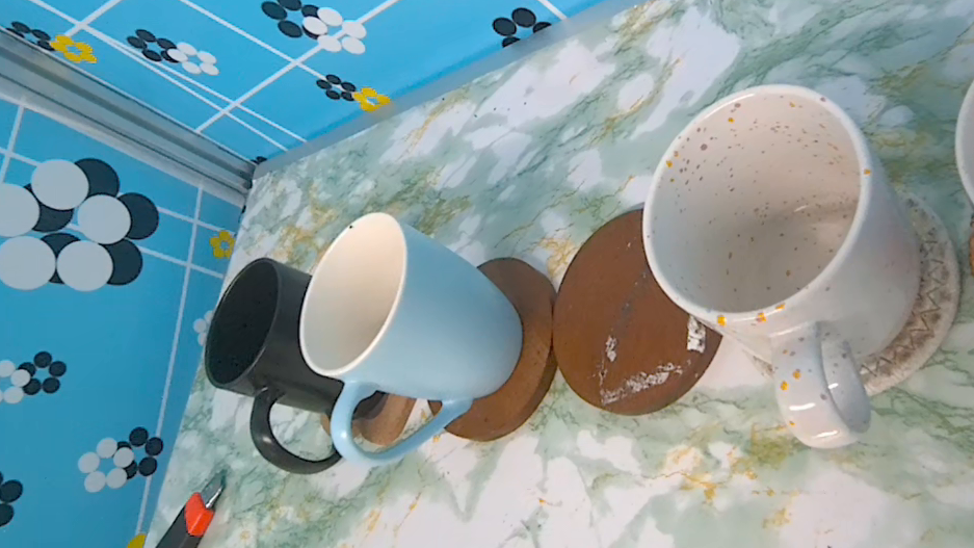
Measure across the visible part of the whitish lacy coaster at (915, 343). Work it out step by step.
Physical size ≈ 7.1 cm
Edges: (897, 384), (938, 219)
Size in the image = √((938 − 897)² + (384 − 219)²) = 170 px
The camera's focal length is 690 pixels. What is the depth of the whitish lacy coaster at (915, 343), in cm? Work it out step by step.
Distance = focal length × physical size ÷ size in the image = 690 × 7.1 ÷ 170 = 28.8 cm
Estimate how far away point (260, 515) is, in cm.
53.2
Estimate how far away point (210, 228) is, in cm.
80.3
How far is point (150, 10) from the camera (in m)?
0.611
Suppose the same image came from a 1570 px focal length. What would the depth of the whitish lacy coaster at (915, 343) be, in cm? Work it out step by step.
Distance = focal length × physical size ÷ size in the image = 1570 × 7.1 ÷ 170 = 65.6 cm
